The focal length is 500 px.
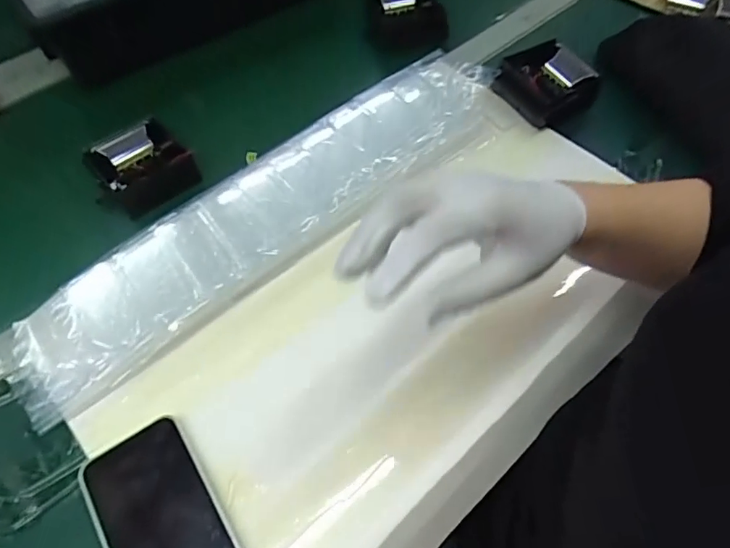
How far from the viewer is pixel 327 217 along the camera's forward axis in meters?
0.460

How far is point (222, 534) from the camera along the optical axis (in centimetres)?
34.4

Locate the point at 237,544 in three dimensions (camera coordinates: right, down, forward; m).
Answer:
(-0.088, 0.185, 0.341)

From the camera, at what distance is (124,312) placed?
16.01 inches

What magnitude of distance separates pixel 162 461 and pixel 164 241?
183mm

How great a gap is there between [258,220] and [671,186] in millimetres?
334

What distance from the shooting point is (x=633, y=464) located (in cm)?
28.3

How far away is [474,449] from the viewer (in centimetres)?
38.7

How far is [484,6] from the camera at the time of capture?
89.8cm

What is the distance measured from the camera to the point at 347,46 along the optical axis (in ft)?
2.135

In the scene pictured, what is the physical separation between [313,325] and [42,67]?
1.531 ft

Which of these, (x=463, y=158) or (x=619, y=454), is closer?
(x=619, y=454)

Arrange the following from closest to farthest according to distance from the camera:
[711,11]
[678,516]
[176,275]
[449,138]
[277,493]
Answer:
1. [678,516]
2. [277,493]
3. [176,275]
4. [449,138]
5. [711,11]

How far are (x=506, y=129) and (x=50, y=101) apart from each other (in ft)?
1.763

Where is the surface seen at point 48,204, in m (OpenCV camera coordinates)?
(-0.463, -0.102, 0.726)

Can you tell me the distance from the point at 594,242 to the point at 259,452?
286 millimetres

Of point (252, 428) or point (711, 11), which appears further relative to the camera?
point (711, 11)

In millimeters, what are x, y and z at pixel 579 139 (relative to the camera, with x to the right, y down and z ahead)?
(231, -145, 536)

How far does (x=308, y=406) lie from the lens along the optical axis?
0.400 meters

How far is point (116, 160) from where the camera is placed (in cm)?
50.7

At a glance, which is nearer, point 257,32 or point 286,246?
point 286,246

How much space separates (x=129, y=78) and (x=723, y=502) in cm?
73.1

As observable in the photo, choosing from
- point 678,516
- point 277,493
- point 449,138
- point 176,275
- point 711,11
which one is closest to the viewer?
point 678,516
